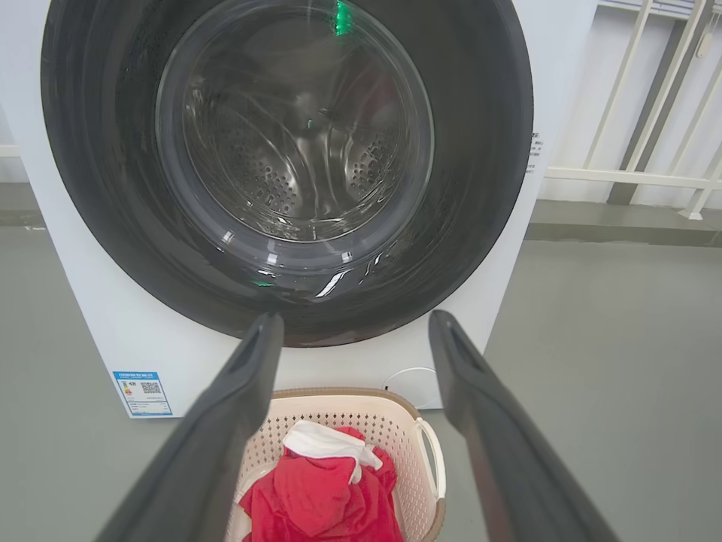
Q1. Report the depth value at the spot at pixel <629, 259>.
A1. About 52.3 in from the camera.

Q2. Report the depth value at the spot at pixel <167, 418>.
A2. About 24.9 in from the camera.

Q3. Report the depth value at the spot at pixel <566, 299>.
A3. About 41.9 in from the camera.

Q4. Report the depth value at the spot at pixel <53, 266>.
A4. About 41.3 in from the camera.

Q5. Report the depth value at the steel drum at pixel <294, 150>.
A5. About 18.1 in from the camera.

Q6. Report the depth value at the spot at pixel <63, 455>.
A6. About 22.0 in from the camera.

